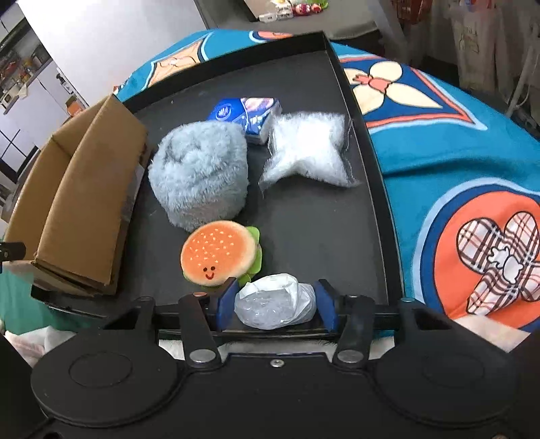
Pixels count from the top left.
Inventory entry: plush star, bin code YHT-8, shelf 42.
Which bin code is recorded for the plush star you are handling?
The bin code recorded for the plush star is YHT-8.
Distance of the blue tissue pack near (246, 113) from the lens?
8.5 inches
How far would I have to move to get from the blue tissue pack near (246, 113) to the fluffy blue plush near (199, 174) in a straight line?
3.8 inches
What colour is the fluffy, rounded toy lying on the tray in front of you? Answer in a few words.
Light grey-blue
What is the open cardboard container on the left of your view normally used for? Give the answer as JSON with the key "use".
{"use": "storing or shipping items"}
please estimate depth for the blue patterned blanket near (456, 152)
6.5 inches
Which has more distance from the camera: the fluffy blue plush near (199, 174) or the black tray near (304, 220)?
the black tray
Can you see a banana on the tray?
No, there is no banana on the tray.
